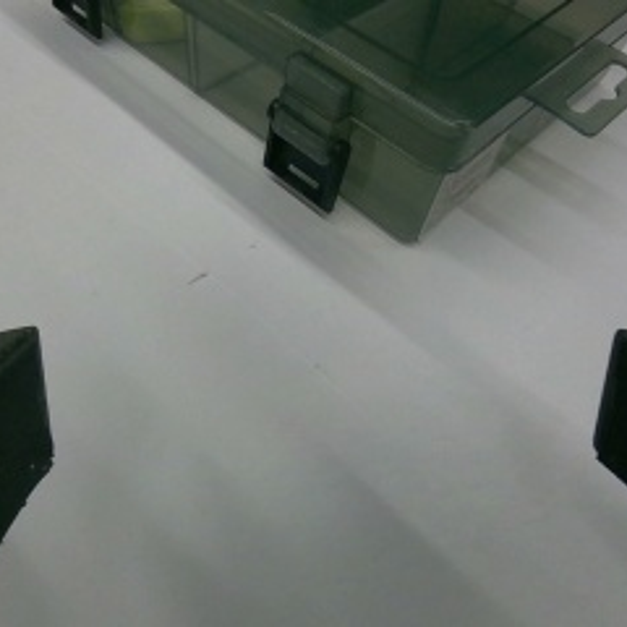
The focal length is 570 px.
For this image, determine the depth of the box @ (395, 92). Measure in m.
~0.136 m
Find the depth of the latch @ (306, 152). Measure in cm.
~15.7 cm
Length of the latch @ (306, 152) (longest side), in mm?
~39 mm
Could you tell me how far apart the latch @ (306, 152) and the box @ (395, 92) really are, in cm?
~3.1 cm
